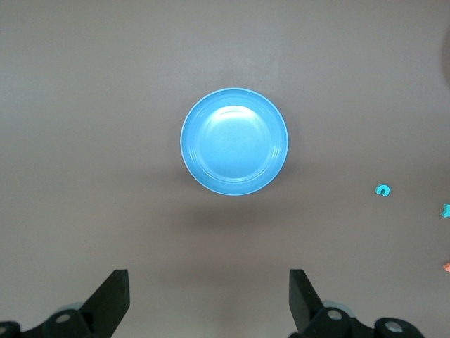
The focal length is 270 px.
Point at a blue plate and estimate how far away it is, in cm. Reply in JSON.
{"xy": [233, 140], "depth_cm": 51.8}
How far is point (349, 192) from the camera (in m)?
0.54
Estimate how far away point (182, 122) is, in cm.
51.9
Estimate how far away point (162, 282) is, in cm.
58.5
